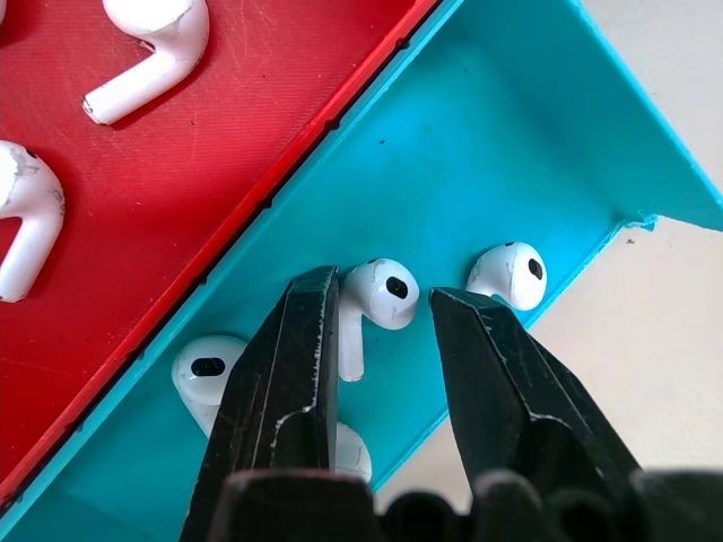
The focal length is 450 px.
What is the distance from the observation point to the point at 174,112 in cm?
9.4

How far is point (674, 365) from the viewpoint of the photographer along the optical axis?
14.9 centimetres

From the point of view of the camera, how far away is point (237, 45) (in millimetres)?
94

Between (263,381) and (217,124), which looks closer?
(263,381)

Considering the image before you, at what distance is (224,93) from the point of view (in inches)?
3.75

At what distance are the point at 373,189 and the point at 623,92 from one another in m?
0.06

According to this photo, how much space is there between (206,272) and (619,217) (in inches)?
4.76

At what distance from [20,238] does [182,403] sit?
0.162 feet

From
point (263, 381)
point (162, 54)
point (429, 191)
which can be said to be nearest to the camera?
point (263, 381)

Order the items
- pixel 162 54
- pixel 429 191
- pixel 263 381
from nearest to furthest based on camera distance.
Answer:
pixel 263 381 < pixel 162 54 < pixel 429 191

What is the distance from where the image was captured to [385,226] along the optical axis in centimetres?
11.7

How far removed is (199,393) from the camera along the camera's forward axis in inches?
3.70

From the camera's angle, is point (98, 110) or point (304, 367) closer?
point (304, 367)

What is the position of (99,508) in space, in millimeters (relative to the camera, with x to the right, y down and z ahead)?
(-62, 58, 106)

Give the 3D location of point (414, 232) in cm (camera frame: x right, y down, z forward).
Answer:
(1.6, -1.0, 12.0)

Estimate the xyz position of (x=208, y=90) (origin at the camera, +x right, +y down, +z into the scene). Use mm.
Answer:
(-31, -38, 95)

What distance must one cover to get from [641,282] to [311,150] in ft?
0.38

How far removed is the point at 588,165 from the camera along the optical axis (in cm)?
12.5

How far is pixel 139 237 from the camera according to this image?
97mm

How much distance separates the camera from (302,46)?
96 mm

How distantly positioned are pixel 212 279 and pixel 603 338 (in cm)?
12.3

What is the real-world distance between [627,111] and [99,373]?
4.74 inches

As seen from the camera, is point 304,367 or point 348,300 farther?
point 348,300
